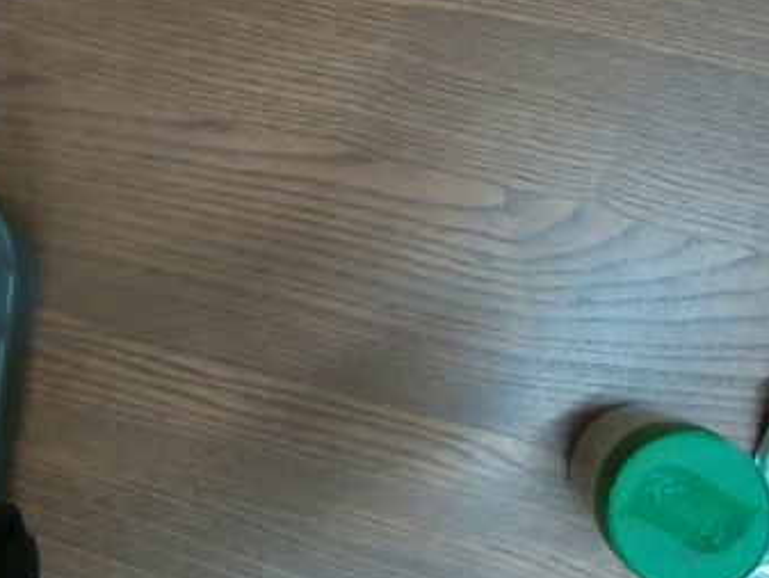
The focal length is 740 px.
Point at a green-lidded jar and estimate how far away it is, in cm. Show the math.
Position in the image: (669, 483)
Opposite edges: (633, 570), (703, 429)
Span in the image = sqrt((703 - 633)**2 + (570 - 429)**2) = 157 px
Actual span ~ 6.2 cm
Depth = focal length * actual span / span in the image = 740 * 6.2 / 157 = 29.2 cm
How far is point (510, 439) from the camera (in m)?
0.378
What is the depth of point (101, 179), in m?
0.392
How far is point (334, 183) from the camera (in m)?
0.387
